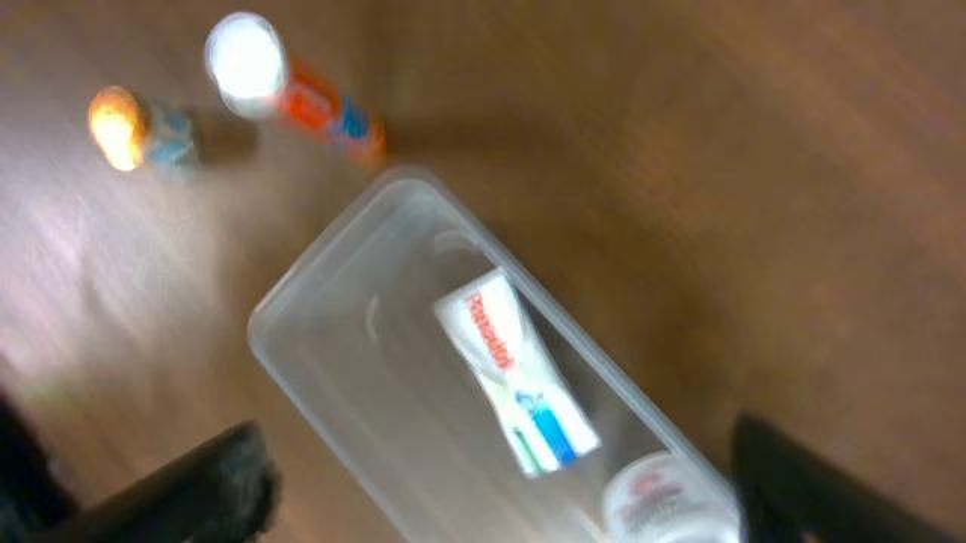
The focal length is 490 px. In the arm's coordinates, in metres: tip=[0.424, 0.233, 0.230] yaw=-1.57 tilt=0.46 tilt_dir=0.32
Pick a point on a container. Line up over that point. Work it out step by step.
Container: at (353, 349)
Spot straight below the gripper: (533, 331)
Error right in the image ≈ -0.131 m
Error up in the image ≈ -0.021 m
Image right, in the arm's axes = (cos(yaw), sin(yaw)) = (cos(-1.57), sin(-1.57)) = (0.001, -1.000)
Image up, in the arm's axes = (-sin(yaw), cos(yaw)) = (1.000, 0.001)
Move = error right × image right + error up × image up = -0.131 × (0.001, -1.000) + (-0.021) × (1.000, 0.001) = (-0.021, 0.131) m
Goal = tip + move = (0.424, 0.233) + (-0.021, 0.131) = (0.403, 0.364) m
Length of the move = √((-0.021)² + 0.131²) = 0.133 m
Lined up already (within 0.02 m)? 0.133 ≥ 0.02, so no
